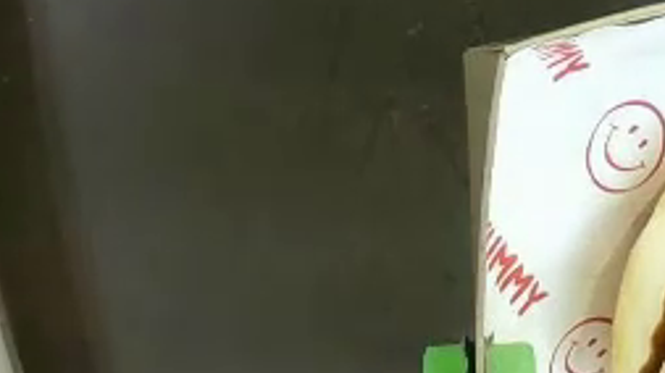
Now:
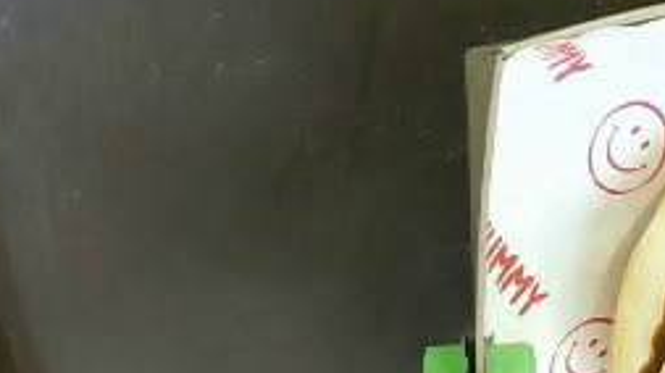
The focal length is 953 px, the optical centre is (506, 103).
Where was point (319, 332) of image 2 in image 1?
[312, 185]
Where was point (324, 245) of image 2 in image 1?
[318, 110]
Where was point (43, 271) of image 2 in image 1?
[93, 142]
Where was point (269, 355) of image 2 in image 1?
[272, 207]
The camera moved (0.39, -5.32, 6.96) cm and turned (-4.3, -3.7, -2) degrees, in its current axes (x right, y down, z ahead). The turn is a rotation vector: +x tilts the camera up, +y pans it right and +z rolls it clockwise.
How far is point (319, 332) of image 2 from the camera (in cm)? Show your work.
In image 1: (312, 185)
Lens distortion: too large to triangulate
Depth ≈ 22.1 cm
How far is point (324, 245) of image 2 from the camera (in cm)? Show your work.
In image 1: (318, 110)
Lens distortion: small
Without the rotation = (318, 110) rotated by (4.3, 3.7, 2) degrees = (382, 33)
Shift in y = 33 - 245 = -212 px
Pixels from centre = 33 - 103 = -70 px
Depth = (focal length * move down - pixels from centre * move ahead) / shift = (953 * (-5.32) - (-70) * 6.96) / (-212) = (-5069.96 - (-487.2)) / (-212) = -4582.76 / (-212) = 21.6 cm
